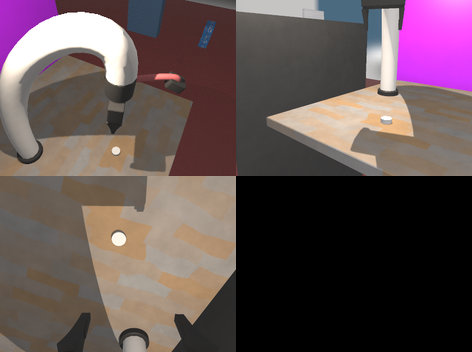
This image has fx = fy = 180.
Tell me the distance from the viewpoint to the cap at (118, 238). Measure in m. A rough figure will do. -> 0.40 m
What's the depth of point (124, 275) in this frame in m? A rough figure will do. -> 0.45 m
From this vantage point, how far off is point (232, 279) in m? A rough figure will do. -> 0.72 m
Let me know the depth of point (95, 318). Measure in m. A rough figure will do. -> 0.52 m
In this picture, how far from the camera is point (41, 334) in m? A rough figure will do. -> 0.56 m
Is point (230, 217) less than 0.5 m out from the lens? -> Yes
